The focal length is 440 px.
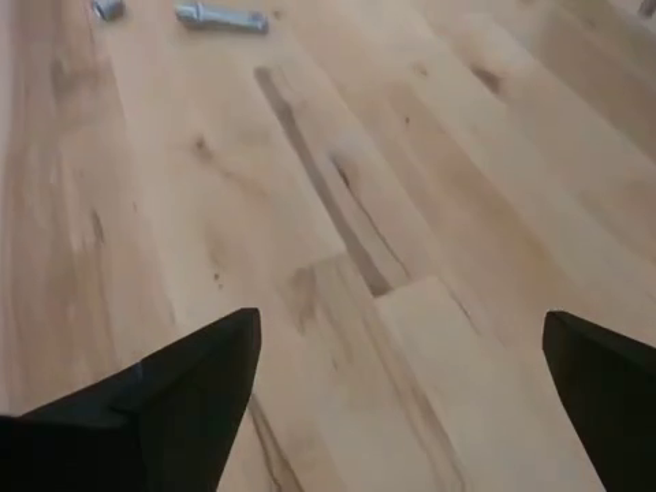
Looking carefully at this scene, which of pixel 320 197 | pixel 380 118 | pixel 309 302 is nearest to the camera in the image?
pixel 309 302

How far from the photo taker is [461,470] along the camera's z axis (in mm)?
164

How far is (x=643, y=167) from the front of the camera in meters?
0.23

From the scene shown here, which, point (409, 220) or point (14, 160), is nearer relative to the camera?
point (409, 220)

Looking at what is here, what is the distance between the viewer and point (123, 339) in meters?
0.21

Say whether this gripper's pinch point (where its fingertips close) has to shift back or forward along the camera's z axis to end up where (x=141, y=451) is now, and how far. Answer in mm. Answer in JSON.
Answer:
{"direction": "back", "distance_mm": 46}

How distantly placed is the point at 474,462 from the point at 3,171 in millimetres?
313

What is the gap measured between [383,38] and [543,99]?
0.399ft

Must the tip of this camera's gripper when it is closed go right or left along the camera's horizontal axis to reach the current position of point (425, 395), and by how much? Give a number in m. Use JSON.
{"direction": "right", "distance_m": 0.022}

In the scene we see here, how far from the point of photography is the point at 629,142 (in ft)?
0.78

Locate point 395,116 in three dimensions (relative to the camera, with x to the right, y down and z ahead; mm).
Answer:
(42, -80, 272)

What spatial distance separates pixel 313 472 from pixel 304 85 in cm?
23.3

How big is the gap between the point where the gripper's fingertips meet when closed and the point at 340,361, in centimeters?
9.3

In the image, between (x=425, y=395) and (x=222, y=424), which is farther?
(x=425, y=395)

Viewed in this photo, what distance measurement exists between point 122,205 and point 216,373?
0.679 ft

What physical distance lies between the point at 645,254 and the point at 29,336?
0.30 metres

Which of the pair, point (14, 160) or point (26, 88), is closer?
point (14, 160)

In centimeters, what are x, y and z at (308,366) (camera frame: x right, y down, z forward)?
(-0.8, 5.3, 19.5)

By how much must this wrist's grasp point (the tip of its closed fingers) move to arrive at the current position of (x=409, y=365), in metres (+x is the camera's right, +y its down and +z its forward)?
(0.016, 0.033, 0.081)

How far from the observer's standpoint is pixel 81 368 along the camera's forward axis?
209 mm

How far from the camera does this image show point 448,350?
19.0 centimetres

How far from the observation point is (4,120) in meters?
0.32

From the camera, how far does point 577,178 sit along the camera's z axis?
230 mm

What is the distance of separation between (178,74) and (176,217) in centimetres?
12.9

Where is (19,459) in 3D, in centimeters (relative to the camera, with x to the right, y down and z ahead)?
(-2.9, 2.0, 4.3)

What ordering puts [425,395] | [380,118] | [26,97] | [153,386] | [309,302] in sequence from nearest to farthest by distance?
[153,386] → [425,395] → [309,302] → [380,118] → [26,97]

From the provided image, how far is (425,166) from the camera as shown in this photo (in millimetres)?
247
